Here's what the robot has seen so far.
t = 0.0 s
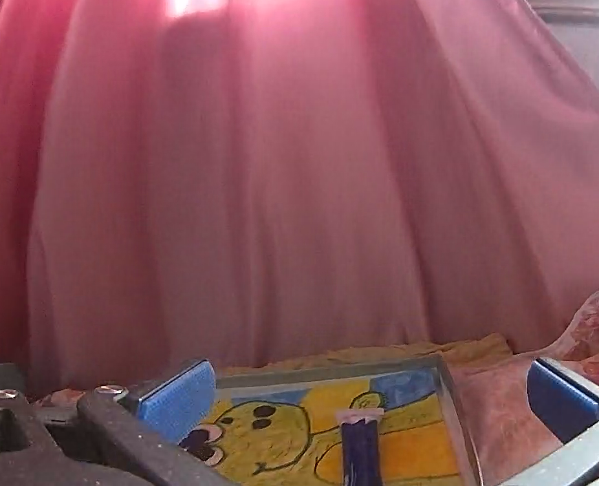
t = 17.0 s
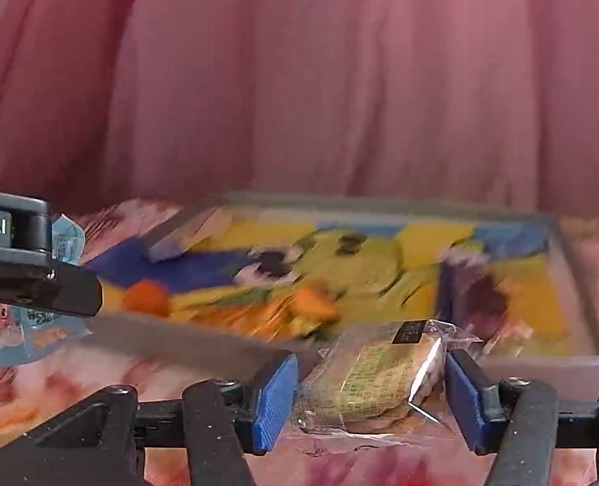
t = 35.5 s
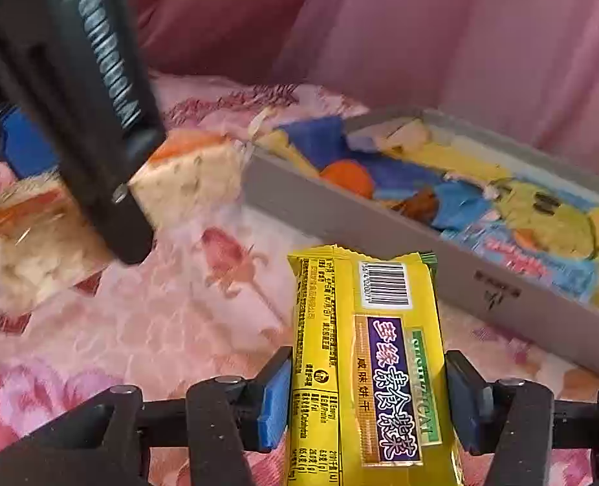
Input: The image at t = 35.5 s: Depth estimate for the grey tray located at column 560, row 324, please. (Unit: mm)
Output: approximately 206 mm
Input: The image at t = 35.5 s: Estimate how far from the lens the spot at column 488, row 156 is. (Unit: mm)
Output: approximately 445 mm
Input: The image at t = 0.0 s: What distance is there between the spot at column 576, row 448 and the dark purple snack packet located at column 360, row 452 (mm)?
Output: approximately 333 mm
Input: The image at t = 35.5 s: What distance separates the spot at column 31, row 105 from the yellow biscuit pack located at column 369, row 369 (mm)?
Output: approximately 112 mm
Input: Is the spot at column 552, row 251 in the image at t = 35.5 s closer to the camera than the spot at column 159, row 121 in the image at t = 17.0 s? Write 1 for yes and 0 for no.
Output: 1
